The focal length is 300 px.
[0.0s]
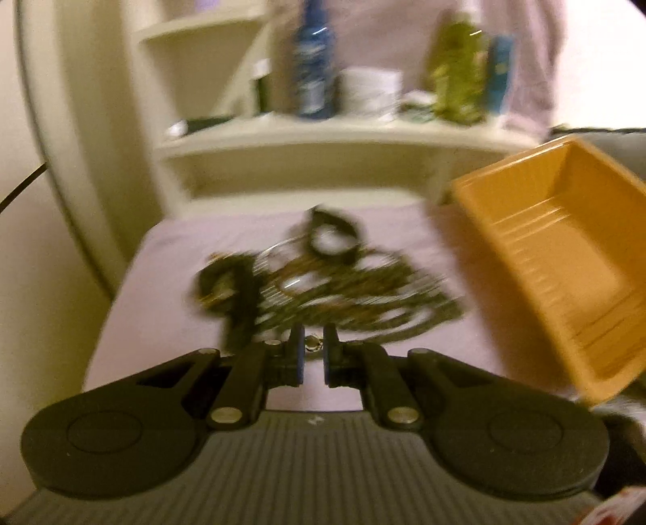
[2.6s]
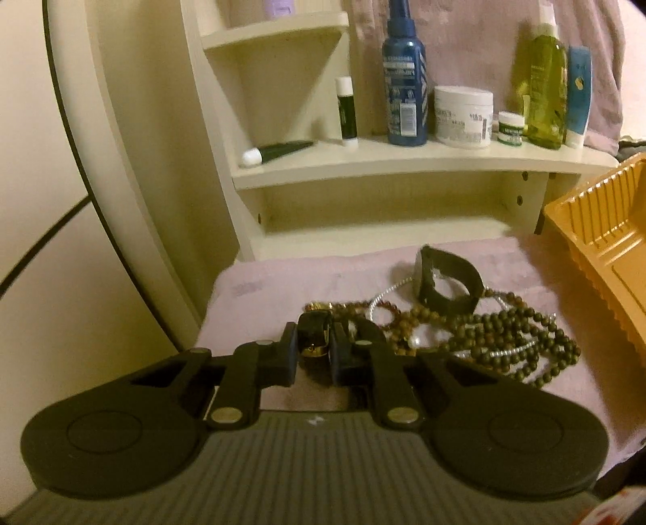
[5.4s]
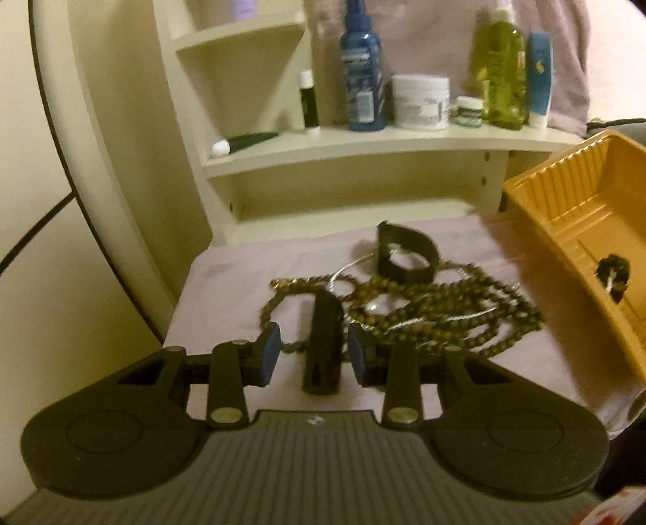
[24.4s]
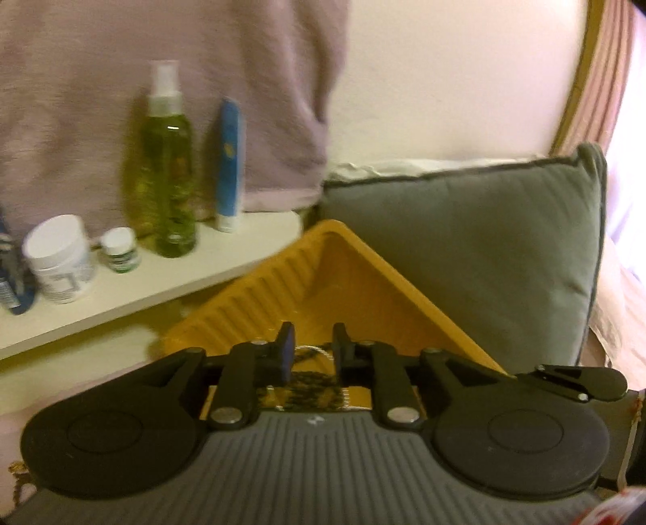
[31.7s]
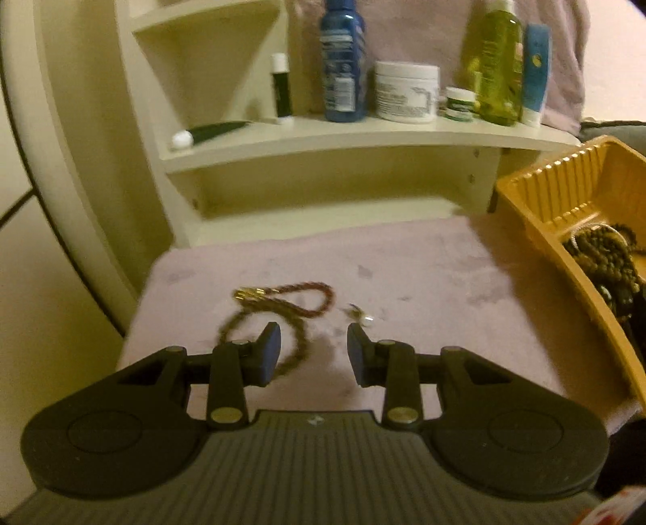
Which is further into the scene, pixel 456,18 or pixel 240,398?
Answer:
pixel 456,18
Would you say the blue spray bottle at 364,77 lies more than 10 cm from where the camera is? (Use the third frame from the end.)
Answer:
yes
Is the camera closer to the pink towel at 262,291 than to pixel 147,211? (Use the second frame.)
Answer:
yes
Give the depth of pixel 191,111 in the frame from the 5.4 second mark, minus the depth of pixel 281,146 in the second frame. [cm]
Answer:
-3.9 cm
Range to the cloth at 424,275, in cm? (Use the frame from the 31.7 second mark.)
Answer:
23.2 cm
